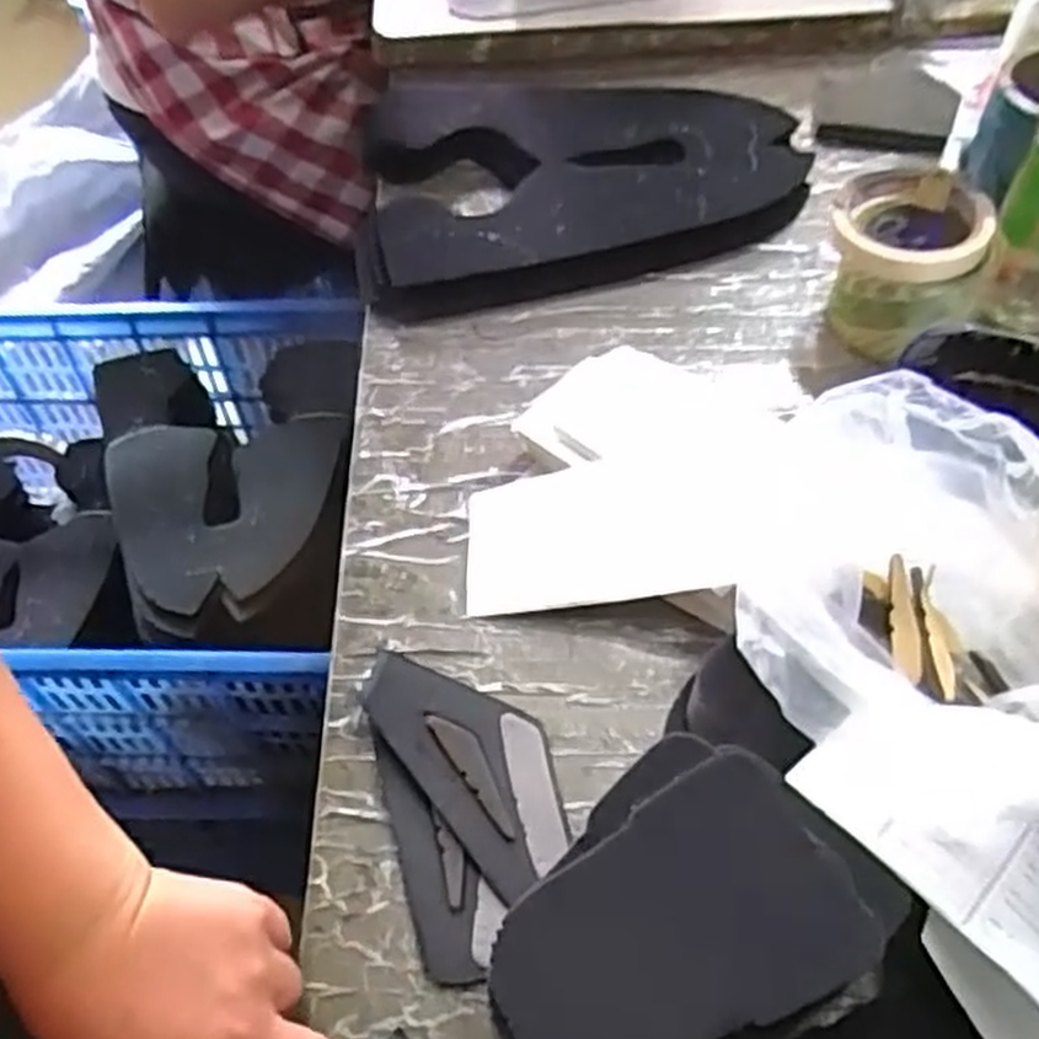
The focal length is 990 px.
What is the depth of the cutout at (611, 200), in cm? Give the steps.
Opposite edges: (371, 166), (812, 166)
Physical span ~ 33.3 cm
Apparent span = 812 - 371 = 441 px
Distance = focal length * physical span / apparent span = 990 * 33.3 / 441 = 74.8 cm
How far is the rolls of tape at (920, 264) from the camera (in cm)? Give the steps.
Opposite edges: (893, 166), (893, 360)
Physical span ~ 12.4 cm
Apparent span = 360 - 166 = 194 px
Distance = focal length * physical span / apparent span = 990 * 12.4 / 194 = 63.3 cm
